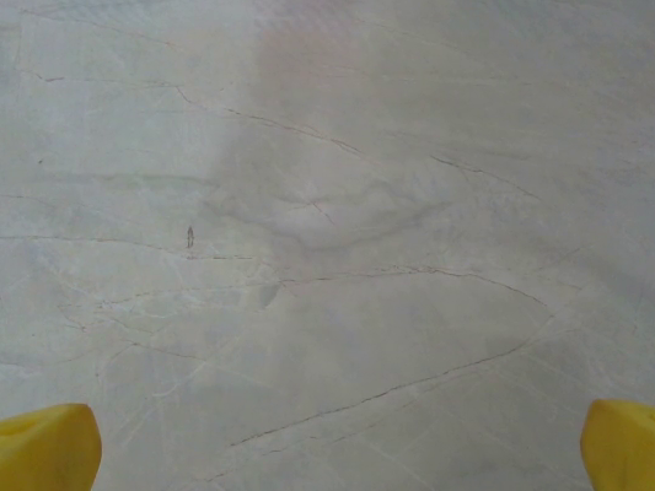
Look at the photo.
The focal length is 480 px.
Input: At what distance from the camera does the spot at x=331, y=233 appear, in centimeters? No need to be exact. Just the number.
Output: 20
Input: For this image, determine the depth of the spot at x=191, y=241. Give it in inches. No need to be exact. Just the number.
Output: 8
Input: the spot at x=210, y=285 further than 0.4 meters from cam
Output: No
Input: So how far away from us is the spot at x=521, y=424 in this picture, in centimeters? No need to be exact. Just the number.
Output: 15
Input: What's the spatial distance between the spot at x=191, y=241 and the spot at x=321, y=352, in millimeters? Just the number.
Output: 71
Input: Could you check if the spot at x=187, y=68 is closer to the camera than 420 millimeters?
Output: Yes
